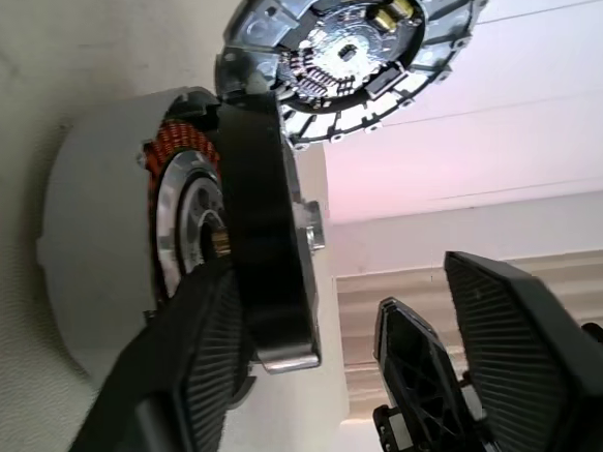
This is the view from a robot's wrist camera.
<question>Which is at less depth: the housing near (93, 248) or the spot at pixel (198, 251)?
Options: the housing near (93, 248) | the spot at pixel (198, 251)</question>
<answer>the housing near (93, 248)</answer>
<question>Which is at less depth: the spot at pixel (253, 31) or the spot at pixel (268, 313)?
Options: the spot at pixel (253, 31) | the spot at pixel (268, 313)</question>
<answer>the spot at pixel (268, 313)</answer>
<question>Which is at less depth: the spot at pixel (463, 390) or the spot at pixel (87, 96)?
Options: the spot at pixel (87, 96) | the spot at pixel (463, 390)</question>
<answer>the spot at pixel (87, 96)</answer>
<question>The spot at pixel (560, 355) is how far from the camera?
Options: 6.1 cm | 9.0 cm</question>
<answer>6.1 cm</answer>
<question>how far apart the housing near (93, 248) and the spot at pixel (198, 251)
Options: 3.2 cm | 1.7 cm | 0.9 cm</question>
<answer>3.2 cm</answer>
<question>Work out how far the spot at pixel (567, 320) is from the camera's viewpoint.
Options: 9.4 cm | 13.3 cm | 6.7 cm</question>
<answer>6.7 cm</answer>
